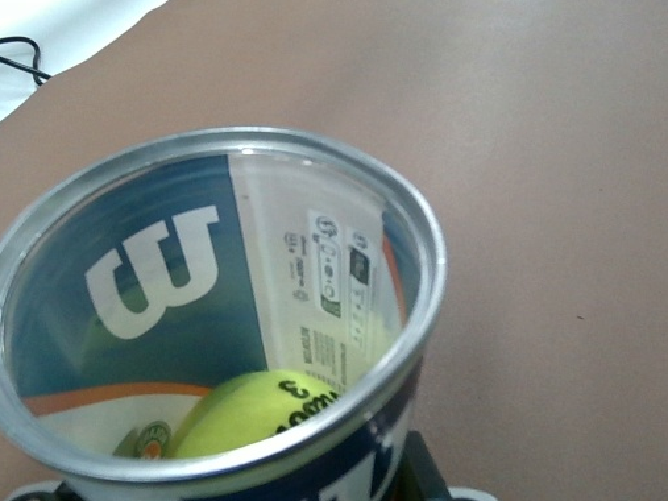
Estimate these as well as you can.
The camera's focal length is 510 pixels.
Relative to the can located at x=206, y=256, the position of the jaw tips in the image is lower.
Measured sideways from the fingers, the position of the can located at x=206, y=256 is 0.02 m left.
